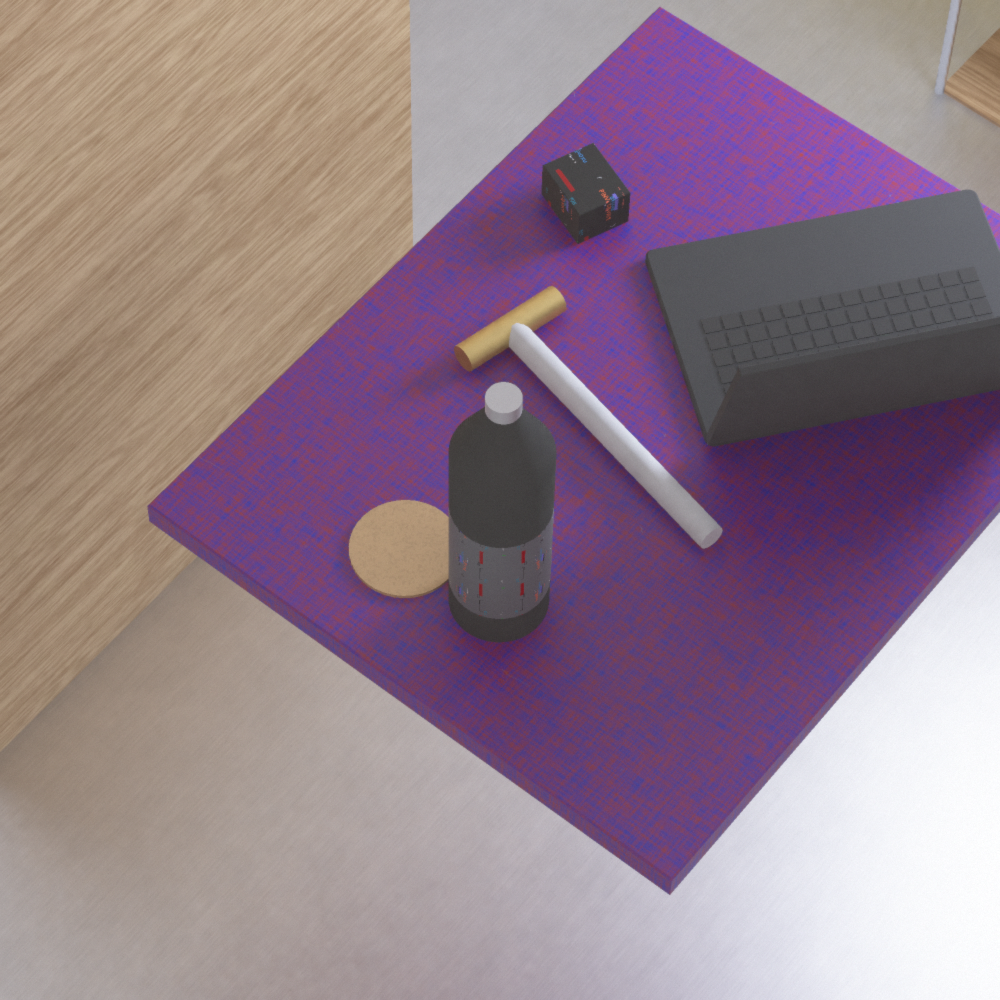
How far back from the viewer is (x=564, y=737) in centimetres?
289.3

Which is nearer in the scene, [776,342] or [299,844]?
[776,342]

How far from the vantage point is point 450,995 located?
371.3cm

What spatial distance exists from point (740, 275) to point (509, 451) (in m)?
0.498

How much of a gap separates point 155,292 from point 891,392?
89.1cm

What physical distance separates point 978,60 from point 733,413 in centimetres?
160.1

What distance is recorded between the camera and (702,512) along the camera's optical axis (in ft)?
9.805

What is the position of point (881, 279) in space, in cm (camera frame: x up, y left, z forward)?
(20.4, -35.2, 314.2)

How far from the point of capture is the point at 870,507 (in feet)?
9.915

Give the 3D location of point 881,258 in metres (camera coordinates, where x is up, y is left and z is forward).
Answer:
(0.224, -0.354, 3.155)

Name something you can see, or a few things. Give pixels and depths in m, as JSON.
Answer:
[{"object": "hammer", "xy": [584, 405], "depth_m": 3.047}, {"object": "coaster", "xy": [401, 549], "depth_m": 2.987}]

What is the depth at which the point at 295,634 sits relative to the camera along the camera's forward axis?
12.978 ft

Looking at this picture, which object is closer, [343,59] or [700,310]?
[700,310]

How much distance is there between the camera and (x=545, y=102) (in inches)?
172.73

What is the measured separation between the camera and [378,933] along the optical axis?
3752mm

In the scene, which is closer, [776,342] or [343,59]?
[776,342]

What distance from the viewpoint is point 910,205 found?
3.189 metres

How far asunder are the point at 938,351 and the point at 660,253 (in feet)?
1.118
